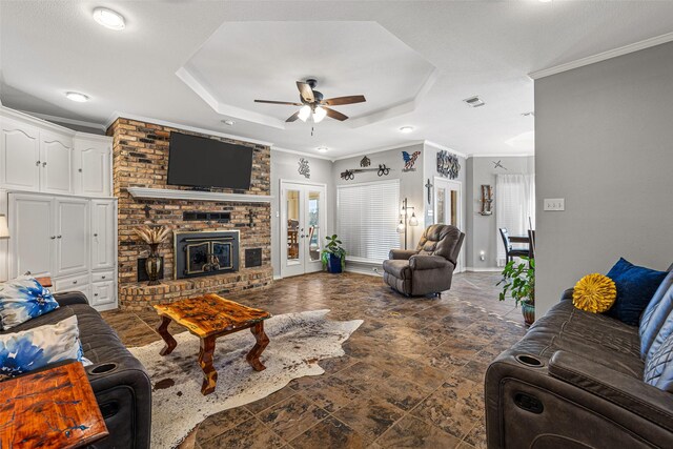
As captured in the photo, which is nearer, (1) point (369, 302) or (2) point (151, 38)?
(2) point (151, 38)

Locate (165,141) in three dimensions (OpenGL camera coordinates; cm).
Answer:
(-260, 127, -472)

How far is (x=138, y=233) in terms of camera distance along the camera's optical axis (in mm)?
4387

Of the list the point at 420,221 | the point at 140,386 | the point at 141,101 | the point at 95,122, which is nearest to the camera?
the point at 140,386

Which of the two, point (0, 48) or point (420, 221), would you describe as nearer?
point (0, 48)

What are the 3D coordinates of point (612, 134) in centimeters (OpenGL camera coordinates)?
(241, 79, -270)

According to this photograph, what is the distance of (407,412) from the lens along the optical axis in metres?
1.95

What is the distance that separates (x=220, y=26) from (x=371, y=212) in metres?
4.85

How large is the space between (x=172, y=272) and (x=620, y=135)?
18.4 feet

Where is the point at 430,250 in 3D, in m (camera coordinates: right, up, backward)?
(1.56, -0.44, -5.14)

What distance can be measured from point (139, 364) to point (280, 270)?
4965mm

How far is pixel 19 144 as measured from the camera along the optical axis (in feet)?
11.6

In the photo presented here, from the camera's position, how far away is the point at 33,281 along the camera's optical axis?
2369 mm

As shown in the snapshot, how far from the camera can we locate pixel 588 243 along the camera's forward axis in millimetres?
2828

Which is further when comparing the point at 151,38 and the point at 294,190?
the point at 294,190

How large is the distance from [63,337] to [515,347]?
2165mm

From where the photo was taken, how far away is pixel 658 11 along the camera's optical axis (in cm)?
218

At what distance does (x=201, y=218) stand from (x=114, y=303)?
5.53 ft

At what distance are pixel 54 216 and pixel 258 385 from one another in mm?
3452

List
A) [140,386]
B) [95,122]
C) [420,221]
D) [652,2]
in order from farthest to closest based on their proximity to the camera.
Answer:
[420,221] > [95,122] > [652,2] > [140,386]

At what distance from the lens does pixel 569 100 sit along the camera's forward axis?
9.59ft

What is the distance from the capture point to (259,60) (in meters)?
3.13

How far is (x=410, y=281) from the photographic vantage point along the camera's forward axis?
4676 millimetres
